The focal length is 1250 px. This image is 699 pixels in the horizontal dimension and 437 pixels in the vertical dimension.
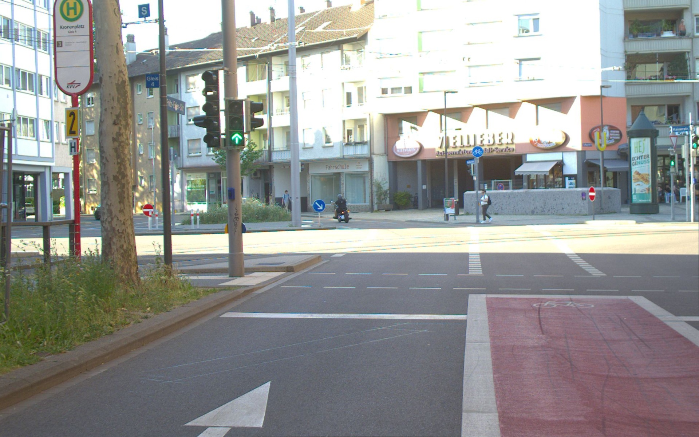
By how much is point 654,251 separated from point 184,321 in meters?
18.7

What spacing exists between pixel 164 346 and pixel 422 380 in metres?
3.18

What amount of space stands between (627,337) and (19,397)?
677cm

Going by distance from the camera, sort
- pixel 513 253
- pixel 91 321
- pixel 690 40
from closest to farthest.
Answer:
pixel 91 321 < pixel 513 253 < pixel 690 40

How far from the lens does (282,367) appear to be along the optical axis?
10900mm

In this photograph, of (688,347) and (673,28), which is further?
(673,28)

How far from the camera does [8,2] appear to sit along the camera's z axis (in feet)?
236

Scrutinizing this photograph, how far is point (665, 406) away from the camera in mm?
8985

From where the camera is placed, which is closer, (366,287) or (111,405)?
(111,405)

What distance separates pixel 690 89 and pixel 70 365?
7277 centimetres

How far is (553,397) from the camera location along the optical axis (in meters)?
9.26

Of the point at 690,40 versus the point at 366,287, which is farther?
the point at 690,40

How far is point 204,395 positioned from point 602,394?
3029 mm

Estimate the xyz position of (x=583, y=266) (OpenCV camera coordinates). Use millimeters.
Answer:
(4771, 1041, 25177)

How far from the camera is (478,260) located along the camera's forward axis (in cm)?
2688

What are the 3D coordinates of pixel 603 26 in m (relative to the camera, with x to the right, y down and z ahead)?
(15.61, -11.34, 76.02)

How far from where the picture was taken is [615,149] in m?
77.7

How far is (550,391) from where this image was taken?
9708mm

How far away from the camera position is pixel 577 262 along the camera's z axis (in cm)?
2658

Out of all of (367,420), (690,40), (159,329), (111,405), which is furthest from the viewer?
(690,40)

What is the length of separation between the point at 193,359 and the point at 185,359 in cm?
16

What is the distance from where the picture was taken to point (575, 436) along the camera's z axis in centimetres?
785

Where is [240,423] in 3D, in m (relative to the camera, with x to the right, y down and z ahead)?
(-0.71, 1.39, 8.30)
